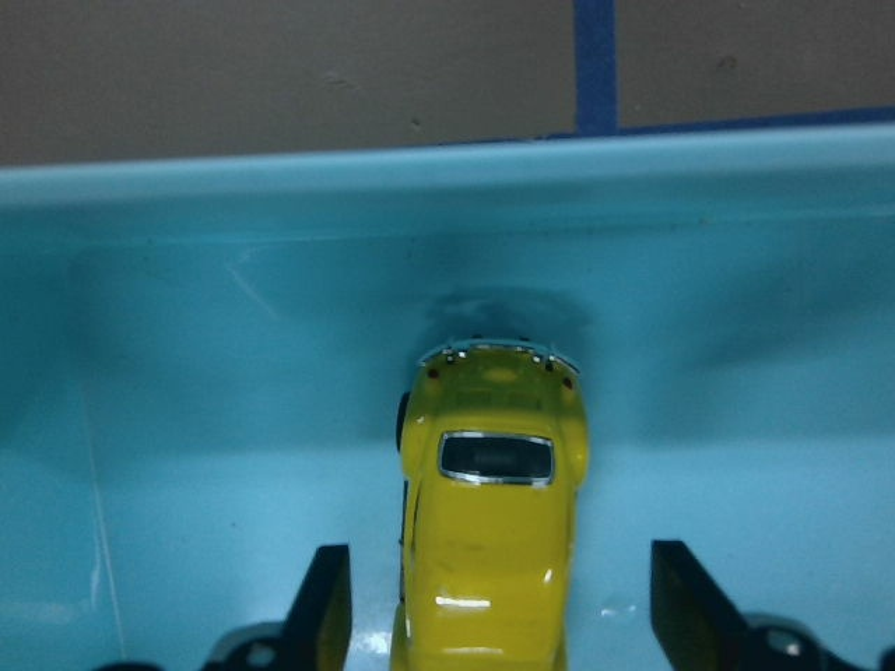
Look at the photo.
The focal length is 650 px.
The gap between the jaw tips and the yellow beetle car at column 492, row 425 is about 43 millimeters.
